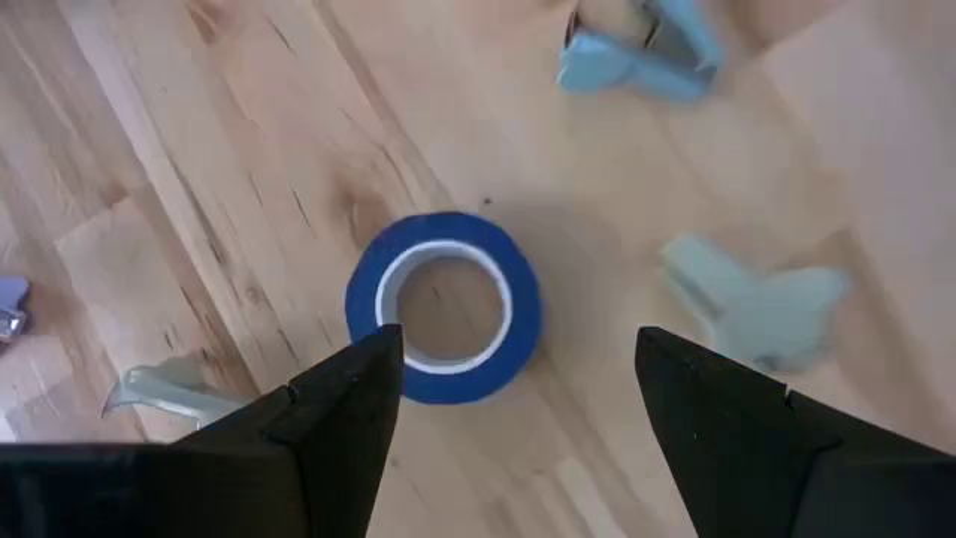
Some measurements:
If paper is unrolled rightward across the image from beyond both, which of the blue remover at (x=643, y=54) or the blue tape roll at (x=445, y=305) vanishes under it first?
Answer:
The blue tape roll.
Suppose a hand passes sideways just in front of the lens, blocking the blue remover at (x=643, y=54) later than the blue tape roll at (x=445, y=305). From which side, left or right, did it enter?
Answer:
Left.
